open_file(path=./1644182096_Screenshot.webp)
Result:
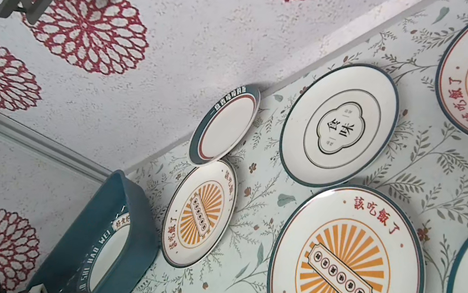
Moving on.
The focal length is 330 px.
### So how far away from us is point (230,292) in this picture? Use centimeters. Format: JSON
{"value_cm": 45.1}

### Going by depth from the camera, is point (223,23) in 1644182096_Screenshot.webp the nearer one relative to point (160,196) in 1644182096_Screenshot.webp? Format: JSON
{"value": true}

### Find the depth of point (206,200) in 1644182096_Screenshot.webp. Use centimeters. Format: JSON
{"value_cm": 57.6}

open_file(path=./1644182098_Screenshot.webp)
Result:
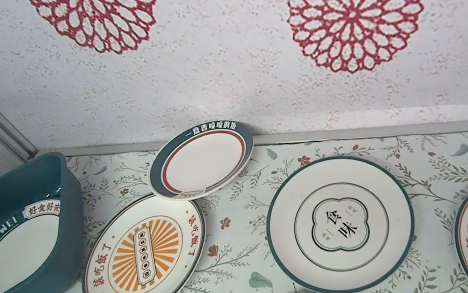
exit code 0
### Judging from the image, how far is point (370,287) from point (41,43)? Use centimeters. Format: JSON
{"value_cm": 60.2}

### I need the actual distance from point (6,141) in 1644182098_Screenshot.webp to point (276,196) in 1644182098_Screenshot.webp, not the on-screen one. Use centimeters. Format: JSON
{"value_cm": 64.9}

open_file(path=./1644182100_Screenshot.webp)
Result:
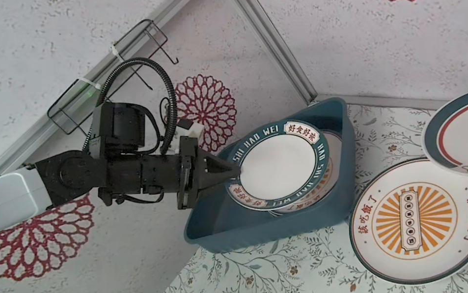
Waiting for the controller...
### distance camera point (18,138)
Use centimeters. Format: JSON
{"value_cm": 60.9}

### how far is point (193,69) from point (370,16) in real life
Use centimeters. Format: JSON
{"value_cm": 38.2}

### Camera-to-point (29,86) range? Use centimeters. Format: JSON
{"value_cm": 62.4}

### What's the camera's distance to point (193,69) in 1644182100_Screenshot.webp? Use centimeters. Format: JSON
{"value_cm": 74.1}

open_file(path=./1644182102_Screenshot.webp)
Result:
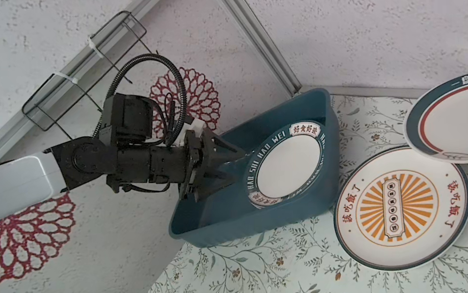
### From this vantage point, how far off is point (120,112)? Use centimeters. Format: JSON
{"value_cm": 52.3}

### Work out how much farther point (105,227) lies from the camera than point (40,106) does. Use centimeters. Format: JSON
{"value_cm": 11.3}

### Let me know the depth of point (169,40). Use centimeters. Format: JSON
{"value_cm": 72.0}

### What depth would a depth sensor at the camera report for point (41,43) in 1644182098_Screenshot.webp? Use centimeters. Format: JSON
{"value_cm": 58.7}

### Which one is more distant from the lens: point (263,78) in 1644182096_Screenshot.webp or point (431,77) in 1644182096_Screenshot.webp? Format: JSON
{"value": "point (263,78) in 1644182096_Screenshot.webp"}

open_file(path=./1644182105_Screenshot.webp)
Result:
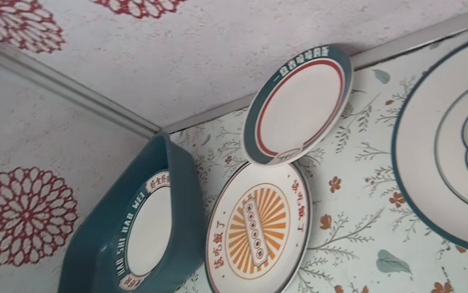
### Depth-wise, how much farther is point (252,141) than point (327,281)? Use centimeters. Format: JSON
{"value_cm": 13.9}

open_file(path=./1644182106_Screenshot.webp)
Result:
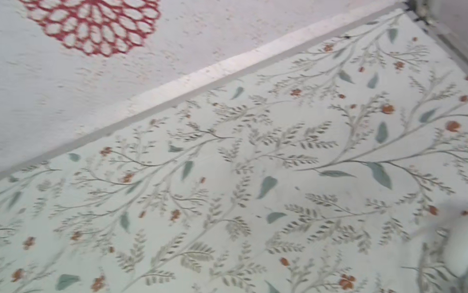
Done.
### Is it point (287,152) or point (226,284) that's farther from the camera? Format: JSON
{"value": "point (287,152)"}

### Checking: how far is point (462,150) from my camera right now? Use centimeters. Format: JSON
{"value_cm": 32.1}

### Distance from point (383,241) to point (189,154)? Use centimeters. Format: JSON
{"value_cm": 26.9}

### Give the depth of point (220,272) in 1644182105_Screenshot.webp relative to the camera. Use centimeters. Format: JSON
{"value_cm": 42.7}

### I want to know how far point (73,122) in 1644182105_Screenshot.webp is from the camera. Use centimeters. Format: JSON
{"value_cm": 74.9}

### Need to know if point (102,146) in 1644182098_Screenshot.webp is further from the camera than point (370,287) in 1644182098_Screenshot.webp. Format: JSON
{"value": true}

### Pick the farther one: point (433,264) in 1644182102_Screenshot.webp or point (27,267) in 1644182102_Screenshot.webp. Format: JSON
{"value": "point (27,267) in 1644182102_Screenshot.webp"}

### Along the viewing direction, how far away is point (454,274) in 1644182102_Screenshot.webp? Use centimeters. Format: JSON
{"value_cm": 33.1}

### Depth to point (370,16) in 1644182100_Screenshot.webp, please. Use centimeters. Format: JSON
{"value_cm": 53.5}

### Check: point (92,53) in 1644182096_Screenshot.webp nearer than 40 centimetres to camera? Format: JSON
{"value": false}

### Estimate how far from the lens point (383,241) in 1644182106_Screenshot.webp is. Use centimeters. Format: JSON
{"value_cm": 30.4}

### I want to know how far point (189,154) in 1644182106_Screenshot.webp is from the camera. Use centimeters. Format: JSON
{"value_cm": 46.2}

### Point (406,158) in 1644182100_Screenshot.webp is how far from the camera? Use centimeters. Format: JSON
{"value_cm": 49.2}

